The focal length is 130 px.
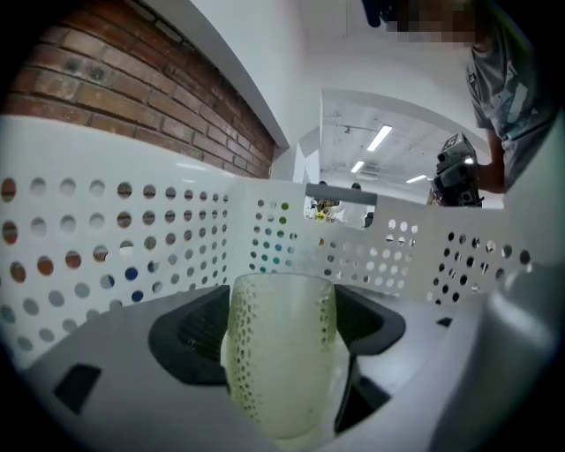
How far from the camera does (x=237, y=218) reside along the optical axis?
0.163 meters

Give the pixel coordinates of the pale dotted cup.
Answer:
(283, 349)

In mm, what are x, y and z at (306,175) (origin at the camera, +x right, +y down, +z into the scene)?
(377, -725, 1905)

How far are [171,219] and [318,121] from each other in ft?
3.728

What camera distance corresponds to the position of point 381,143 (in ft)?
9.820

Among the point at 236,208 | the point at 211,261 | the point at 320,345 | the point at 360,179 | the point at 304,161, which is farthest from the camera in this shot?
the point at 360,179

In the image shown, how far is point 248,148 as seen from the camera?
0.685 meters

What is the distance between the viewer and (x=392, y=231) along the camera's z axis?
0.407ft

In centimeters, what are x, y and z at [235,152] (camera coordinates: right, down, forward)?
(-22.5, -34.9, 58.6)

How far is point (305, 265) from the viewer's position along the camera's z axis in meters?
0.149

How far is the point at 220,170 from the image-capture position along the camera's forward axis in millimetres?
129

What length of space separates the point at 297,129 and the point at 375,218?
1086 mm

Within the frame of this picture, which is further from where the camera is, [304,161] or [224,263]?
[304,161]

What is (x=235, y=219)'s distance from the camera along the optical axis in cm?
16.1

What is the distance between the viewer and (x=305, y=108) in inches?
34.49

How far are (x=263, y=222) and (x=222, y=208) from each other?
51mm

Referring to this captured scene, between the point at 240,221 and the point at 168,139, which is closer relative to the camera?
the point at 240,221

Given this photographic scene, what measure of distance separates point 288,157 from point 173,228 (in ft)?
3.438
